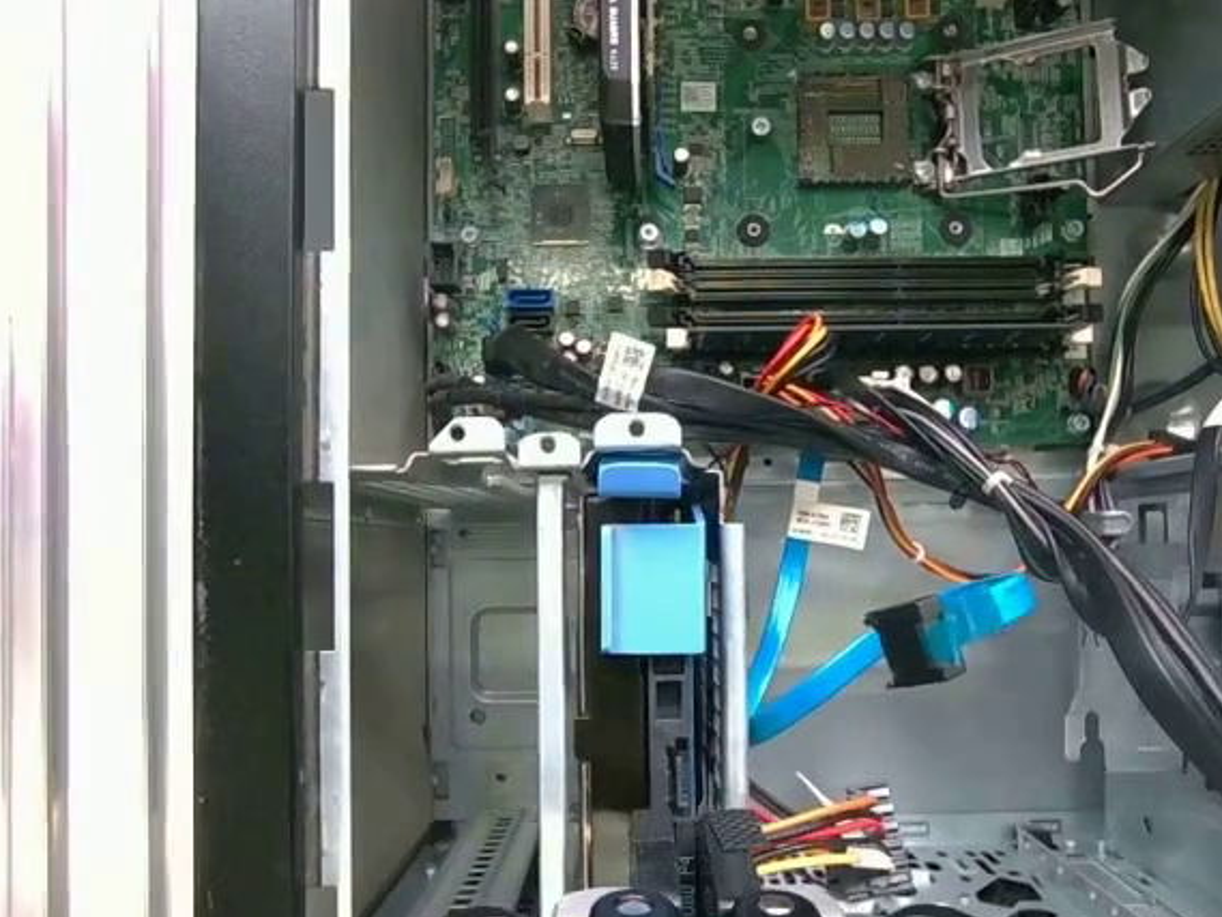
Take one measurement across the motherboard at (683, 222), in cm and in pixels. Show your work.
True span ≈ 24.1 cm
Edge pixels: (432, 222), (1087, 222)
Apparent span = 1087 - 432 = 655 px
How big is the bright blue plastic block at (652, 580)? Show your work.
True span ≈ 2.6 cm
Edge pixels: (652, 525), (652, 653)
Apparent span = 653 - 525 = 128 px
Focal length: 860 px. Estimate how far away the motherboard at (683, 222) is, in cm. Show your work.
Distance = focal length * true span / apparent span = 860 * 24.1 / 655 = 31.6 cm
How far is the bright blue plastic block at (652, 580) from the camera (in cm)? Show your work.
Distance = focal length * true span / apparent span = 860 * 2.6 / 128 = 17.5 cm
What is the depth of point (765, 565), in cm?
32.4
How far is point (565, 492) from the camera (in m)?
0.177
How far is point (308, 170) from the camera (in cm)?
16.0
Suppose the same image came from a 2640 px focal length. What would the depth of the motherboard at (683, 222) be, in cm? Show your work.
Distance = focal length * true span / apparent span = 2640 * 24.1 / 655 = 97.1 cm
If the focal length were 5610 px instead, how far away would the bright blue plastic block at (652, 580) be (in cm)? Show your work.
Distance = focal length * true span / apparent span = 5610 * 2.6 / 128 = 114.0 cm
